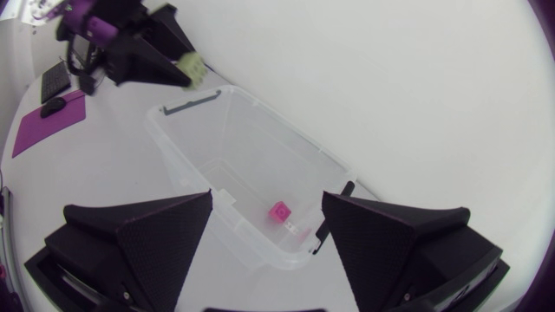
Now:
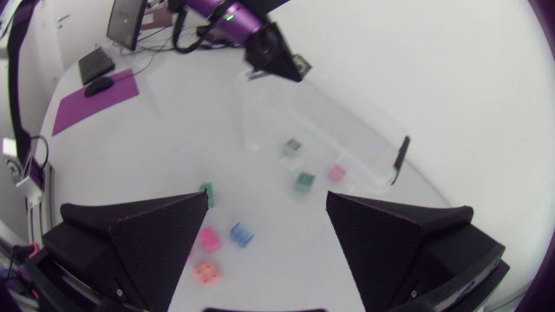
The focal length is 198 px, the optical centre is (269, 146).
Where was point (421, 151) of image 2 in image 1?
[384, 178]
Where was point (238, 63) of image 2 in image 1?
hidden
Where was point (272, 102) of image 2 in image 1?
[172, 150]
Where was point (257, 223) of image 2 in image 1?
hidden
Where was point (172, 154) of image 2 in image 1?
[105, 190]
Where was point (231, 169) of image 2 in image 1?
hidden
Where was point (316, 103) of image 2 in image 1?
[250, 135]
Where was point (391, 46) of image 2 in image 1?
[349, 61]
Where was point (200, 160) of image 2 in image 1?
[130, 198]
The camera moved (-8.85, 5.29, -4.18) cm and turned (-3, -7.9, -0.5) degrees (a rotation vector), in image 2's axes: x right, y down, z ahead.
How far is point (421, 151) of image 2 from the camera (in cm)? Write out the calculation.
Same point in image 1: (384, 178)
Lens distortion: too large to triangulate
Estimated depth ≈ 47.7 cm
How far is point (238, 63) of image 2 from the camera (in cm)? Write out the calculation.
Same point in image 1: hidden, so can't triangulate
Estimated depth ≈ 74.9 cm
